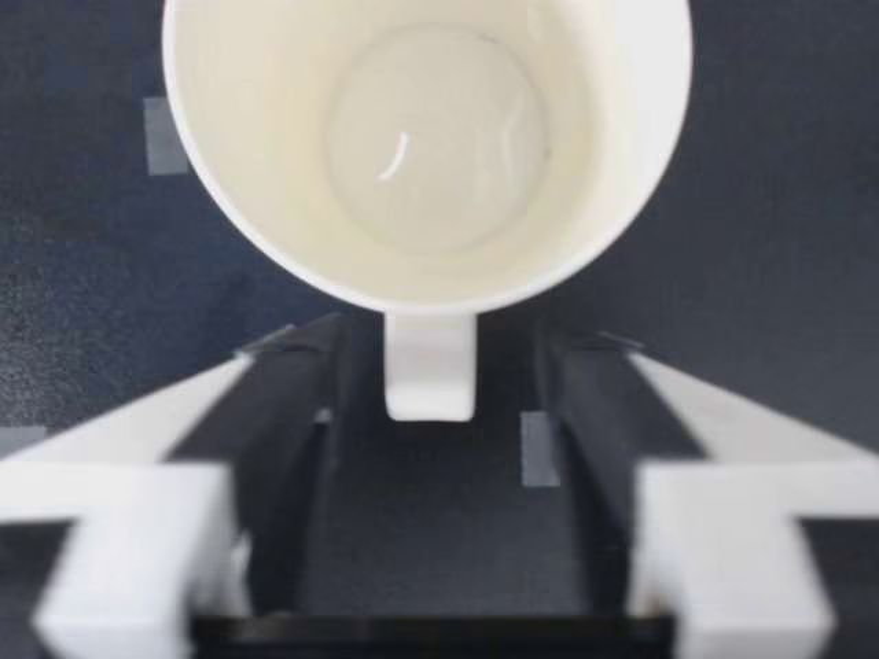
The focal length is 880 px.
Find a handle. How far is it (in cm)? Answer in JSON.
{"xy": [429, 367], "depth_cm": 15.0}
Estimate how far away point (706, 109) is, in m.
0.216
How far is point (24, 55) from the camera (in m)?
0.216
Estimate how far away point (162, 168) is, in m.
0.219
